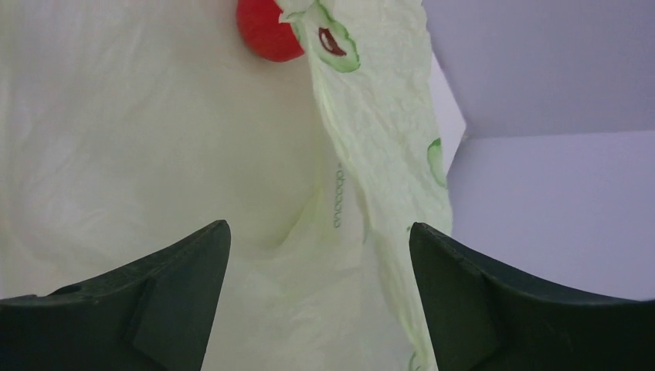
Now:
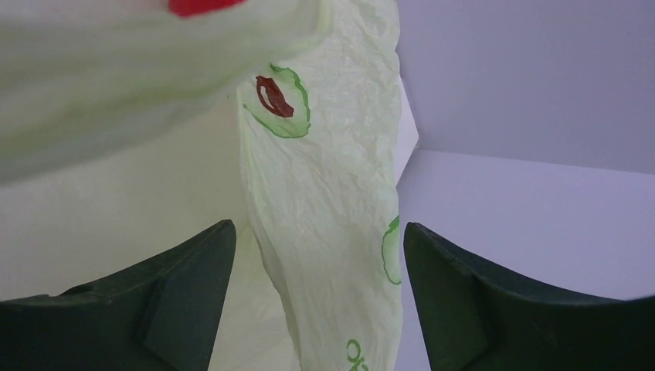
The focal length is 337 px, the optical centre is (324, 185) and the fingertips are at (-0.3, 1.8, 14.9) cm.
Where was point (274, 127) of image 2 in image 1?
[334, 64]
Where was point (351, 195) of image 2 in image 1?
[399, 115]
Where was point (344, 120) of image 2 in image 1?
[385, 61]
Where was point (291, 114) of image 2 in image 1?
[345, 54]
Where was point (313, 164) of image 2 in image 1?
[366, 90]
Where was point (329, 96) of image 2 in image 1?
[372, 44]
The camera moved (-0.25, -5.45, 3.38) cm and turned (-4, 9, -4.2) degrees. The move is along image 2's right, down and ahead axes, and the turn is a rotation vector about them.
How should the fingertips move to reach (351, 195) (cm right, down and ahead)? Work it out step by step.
In image 1: (399, 115)
Lens distortion: small
Without the rotation = (399, 115) rotated by (4, -9, 4.2) degrees = (351, 96)
Shift in y = 96 - 195 = -99 px
Pixels from centre = 96 - 185 = -89 px
Depth = (focal length × move down - pixels from centre × move ahead) / shift = (337 × (-5.45) - (-89) × 3.38) / (-99) = (-1836.65 - (-300.82)) / (-99) = -1535.83 / (-99) = 15.5 cm
Right of the camera = (x - centre x) × depth / focal length = (351 - 324) × 15.5 / 337 = 1.2 cm
Down from the camera = (y - centre y) × depth / focal length = (195 - 185) × 15.5 / 337 = 0.5 cm
From the fingertips = (right, down, depth) - fingertips = (1.2, 0.5, 15.5) - (-0.3, 1.8, 14.9) = (1.5, -1.3, 0.6) cm
Between the fingers? maybe
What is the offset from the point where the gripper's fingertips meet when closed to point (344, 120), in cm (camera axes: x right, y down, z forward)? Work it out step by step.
In image 1: (385, 61)
Lens distortion: small
Without the rotation = (385, 61) rotated by (4, -9, 4.2) degrees = (342, 39)
Shift in y = 39 - 120 = -81 px
Pixels from centre = 39 - 185 = -146 px
Depth = (focal length × move down - pixels from centre × move ahead) / shift = (337 × (-5.45) - (-146) × 3.38) / (-81) = (-1836.65 - (-493.48)) / (-81) = -1343.17 / (-81) = 16.6 cm
Right of the camera = (x - centre x) × depth / focal length = (344 - 324) × 16.6 / 337 = 1.0 cm
Down from the camera = (y - centre y) × depth / focal length = (120 - 185) × 16.6 / 337 = -3.2 cm
From the fingertips = (right, down, depth) - fingertips = (1.0, -3.2, 16.6) - (-0.3, 1.8, 14.9) = (1.3, -5.0, 1.7) cm
Between the fingers? no
